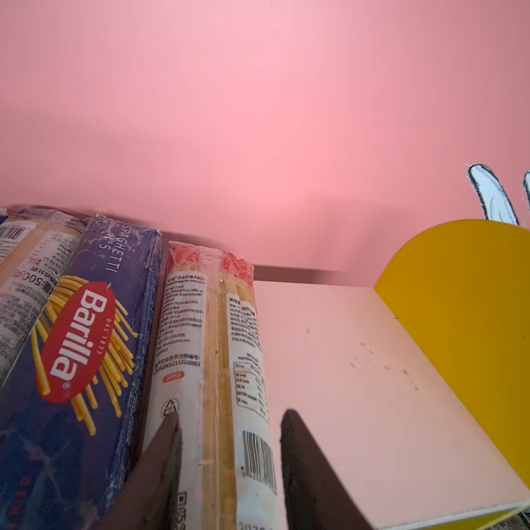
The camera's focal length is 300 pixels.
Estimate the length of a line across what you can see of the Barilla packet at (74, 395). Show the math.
Real size ≈ 7.0 cm
Edge pixels: (14, 364), (137, 429)
Size in pixels = √((137 - 14)² + (429 - 364)²) = 139 px
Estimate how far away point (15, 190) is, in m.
0.289
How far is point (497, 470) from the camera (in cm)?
20.8
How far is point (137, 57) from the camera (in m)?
0.252
